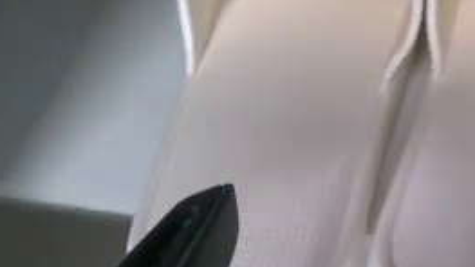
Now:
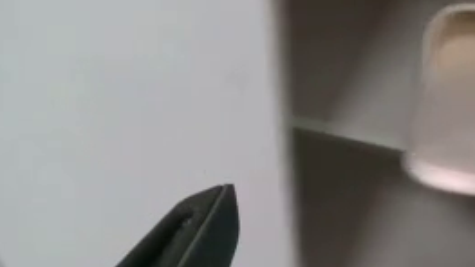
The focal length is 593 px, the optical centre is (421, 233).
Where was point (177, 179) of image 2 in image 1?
out of view
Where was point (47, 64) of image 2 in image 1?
out of view
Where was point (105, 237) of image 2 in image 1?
out of view
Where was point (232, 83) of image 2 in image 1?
out of view
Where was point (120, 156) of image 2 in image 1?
out of view
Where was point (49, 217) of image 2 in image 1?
out of view
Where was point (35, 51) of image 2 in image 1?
out of view
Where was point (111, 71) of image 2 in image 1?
out of view
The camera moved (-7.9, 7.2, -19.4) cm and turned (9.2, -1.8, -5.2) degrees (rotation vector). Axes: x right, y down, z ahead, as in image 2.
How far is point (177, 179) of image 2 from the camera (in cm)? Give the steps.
Same point in image 1: out of view, so can't triangulate
Estimated depth ~ 35.7 cm
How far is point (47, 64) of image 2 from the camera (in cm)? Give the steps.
Same point in image 1: out of view, so can't triangulate
Estimated depth ~ 31.5 cm
